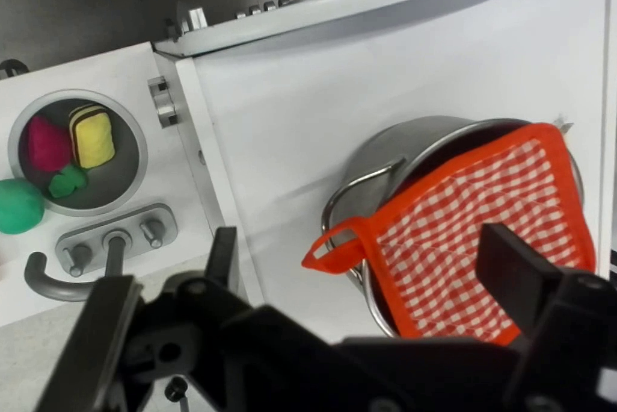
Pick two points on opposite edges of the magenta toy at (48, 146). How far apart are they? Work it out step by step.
True size ≈ 11.0 cm
Endpoints: (36, 115), (68, 194)
Size in the image = √((68 − 36)² + (194 − 115)²) = 85 px
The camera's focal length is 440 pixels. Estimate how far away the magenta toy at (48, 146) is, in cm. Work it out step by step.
Distance from the camera = focal length × true size ÷ size in the image = 440 × 11.0 ÷ 85 = 56.9 cm
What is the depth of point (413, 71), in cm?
23.5
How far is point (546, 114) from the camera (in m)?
0.27
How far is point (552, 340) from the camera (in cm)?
8.4
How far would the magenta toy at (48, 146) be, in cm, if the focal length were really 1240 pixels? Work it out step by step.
Distance from the camera = focal length × true size ÷ size in the image = 1240 × 11.0 ÷ 85 = 160.5 cm
